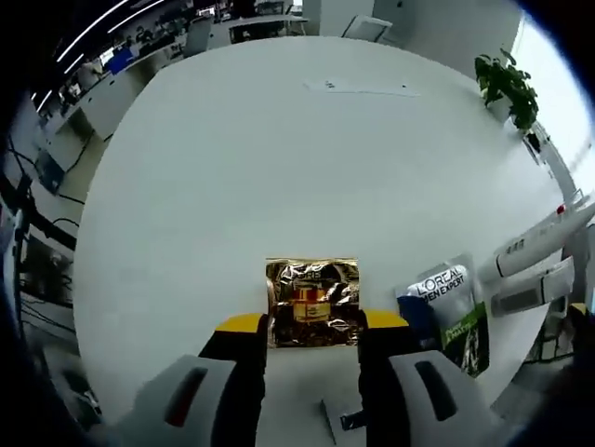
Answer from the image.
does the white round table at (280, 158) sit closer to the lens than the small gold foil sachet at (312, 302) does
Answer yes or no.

no

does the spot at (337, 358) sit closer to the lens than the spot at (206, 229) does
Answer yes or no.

yes

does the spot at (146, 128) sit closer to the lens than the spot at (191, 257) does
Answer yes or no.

no

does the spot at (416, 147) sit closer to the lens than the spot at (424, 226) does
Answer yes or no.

no

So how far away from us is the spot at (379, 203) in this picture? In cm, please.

around 18.8 cm

